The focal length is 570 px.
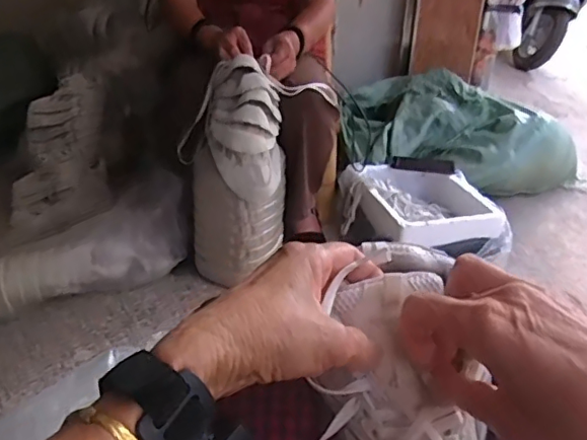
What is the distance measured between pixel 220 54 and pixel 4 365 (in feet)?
2.40

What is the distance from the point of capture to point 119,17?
5.366 feet

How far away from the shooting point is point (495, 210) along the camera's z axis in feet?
4.30

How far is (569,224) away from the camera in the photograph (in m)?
1.68

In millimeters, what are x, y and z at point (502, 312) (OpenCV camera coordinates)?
(103, 46, 290)

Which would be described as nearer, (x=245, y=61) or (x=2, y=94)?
(x=245, y=61)

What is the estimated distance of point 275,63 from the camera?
1162mm

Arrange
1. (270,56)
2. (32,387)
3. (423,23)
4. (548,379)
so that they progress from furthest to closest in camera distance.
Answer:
(423,23) > (270,56) > (32,387) > (548,379)

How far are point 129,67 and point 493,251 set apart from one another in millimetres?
1175

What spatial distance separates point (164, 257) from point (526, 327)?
1.07m

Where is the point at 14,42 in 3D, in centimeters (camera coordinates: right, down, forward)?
(-104.1, -66.5, 207.1)

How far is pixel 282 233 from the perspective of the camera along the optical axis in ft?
4.39

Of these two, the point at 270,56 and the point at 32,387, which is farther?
the point at 270,56

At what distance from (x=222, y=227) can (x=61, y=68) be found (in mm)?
894

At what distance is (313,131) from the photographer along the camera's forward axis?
124.4cm

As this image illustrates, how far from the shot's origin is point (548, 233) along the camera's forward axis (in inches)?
63.90

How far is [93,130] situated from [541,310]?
1519mm

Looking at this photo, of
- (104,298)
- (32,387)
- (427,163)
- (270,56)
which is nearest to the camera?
(32,387)

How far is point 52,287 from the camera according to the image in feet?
3.86

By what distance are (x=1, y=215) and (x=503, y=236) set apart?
1.26m

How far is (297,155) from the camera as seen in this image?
125.9 cm

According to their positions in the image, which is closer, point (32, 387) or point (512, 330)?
point (512, 330)

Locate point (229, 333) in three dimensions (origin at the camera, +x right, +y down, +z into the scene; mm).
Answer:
(-30, 54, 270)
